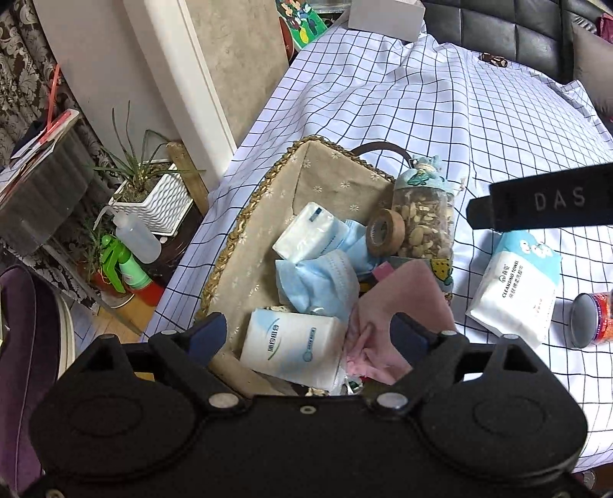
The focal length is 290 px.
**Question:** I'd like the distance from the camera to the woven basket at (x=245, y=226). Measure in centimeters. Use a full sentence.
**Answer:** From the lens, the woven basket at (x=245, y=226) is about 19.4 centimeters away.

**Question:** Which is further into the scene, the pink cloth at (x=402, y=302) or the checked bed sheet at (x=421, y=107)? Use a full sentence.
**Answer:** Ranking the pink cloth at (x=402, y=302) and the checked bed sheet at (x=421, y=107) by depth, the farther comes out as the checked bed sheet.

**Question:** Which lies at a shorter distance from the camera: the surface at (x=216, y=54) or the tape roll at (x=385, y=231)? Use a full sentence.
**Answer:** The surface at (x=216, y=54) and the tape roll at (x=385, y=231) differ in depth, and the closer of them is the tape roll at (x=385, y=231).

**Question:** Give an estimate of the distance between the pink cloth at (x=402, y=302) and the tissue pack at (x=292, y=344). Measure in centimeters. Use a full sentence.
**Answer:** The distance of the pink cloth at (x=402, y=302) from the tissue pack at (x=292, y=344) is about 8.7 centimeters.

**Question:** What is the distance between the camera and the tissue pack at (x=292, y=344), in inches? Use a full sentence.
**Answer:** Looking through the camera, the tissue pack at (x=292, y=344) is about 7.4 inches away.

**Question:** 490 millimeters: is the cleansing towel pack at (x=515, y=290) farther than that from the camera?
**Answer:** no

